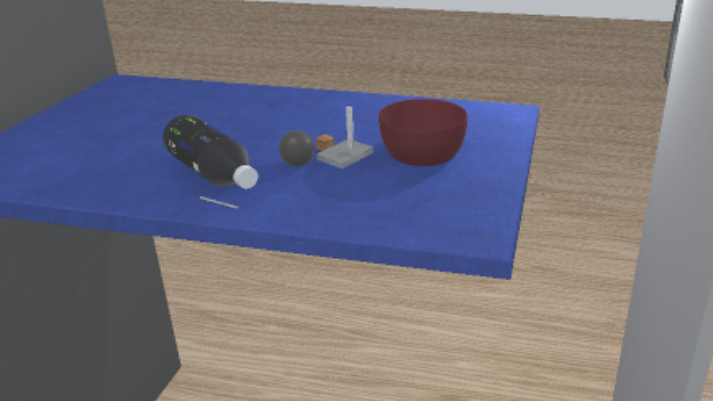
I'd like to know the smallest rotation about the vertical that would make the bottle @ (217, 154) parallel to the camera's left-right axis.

53°

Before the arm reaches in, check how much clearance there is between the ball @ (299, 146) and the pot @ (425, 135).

0.103 m

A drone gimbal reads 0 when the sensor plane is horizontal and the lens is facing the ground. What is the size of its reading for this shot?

61°

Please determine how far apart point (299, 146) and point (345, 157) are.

0.076 m

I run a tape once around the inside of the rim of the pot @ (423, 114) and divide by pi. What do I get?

0.135 m

